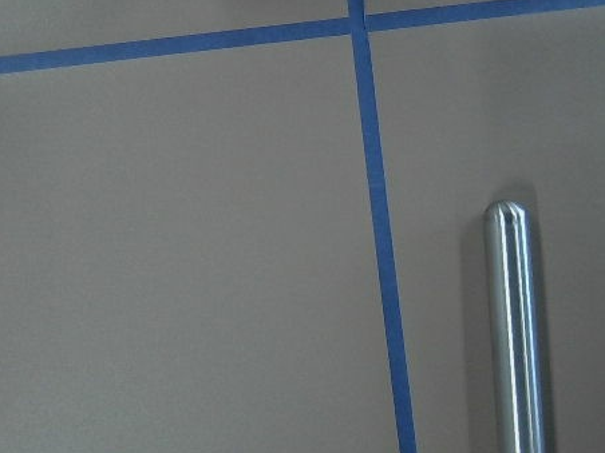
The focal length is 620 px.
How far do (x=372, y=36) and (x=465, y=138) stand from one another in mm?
79

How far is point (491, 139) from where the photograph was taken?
355 mm

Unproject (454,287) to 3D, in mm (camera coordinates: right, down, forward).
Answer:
(88, 36, 361)

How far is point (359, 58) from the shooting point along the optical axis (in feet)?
1.157

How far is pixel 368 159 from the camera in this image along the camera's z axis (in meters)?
0.357

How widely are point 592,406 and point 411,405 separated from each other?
4.16 inches

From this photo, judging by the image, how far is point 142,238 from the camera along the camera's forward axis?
1.188ft

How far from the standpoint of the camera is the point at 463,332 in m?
0.363

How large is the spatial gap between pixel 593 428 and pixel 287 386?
18.0 centimetres

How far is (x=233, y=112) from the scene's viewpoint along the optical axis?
356 millimetres

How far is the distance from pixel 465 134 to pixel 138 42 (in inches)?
7.67

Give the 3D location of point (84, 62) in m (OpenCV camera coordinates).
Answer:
(-0.125, -0.094, 0.356)

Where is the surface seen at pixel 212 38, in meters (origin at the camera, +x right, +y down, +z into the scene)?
(-0.052, -0.108, 0.353)

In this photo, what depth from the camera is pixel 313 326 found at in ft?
1.194

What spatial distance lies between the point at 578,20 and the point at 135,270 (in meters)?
0.293

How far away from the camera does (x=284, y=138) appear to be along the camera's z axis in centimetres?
35.7

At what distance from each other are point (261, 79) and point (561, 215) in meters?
0.190

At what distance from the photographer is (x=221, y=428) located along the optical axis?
369 mm
